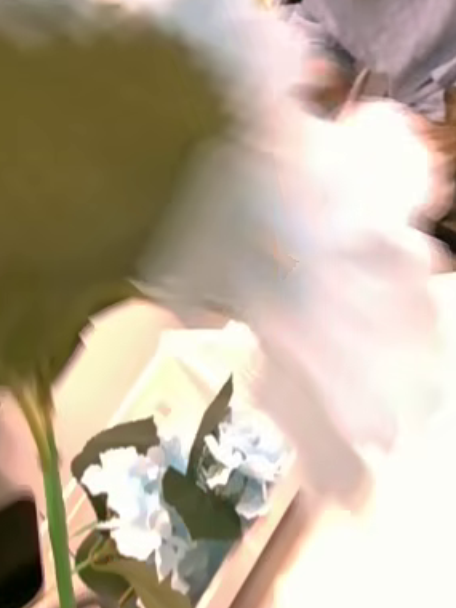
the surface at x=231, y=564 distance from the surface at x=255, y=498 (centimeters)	5.9
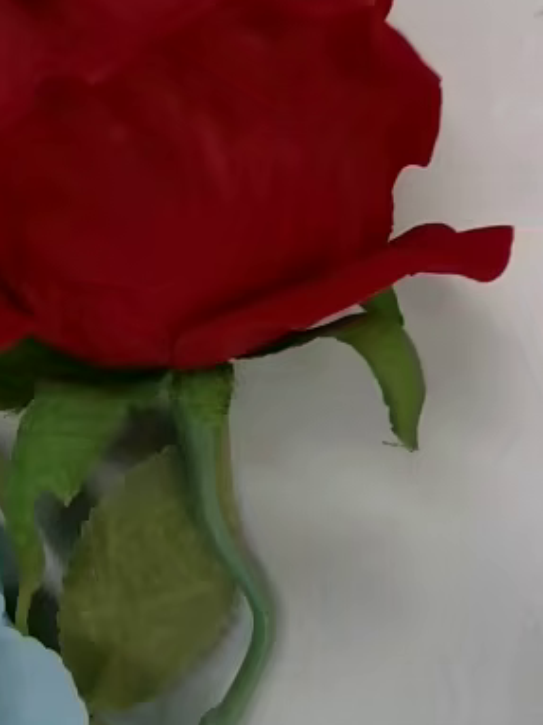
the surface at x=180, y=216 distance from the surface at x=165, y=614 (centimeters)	8.6
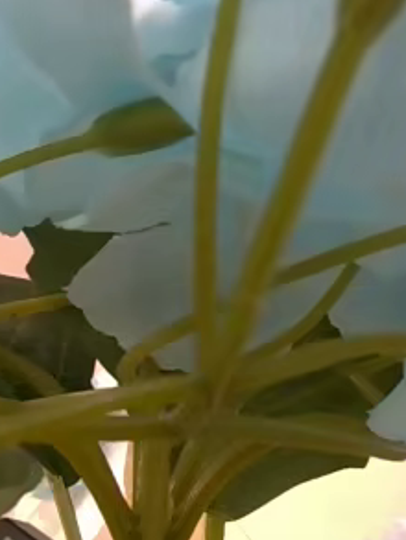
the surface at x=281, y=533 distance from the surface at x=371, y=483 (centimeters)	7.6
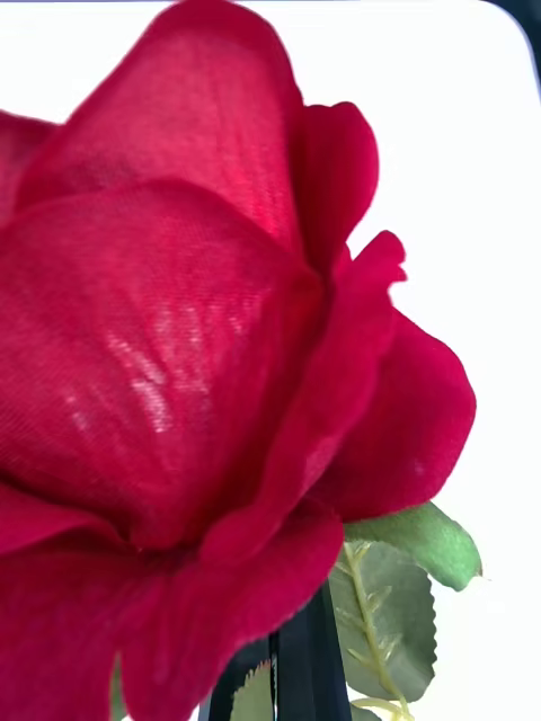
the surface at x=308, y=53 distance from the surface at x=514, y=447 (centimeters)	35.1
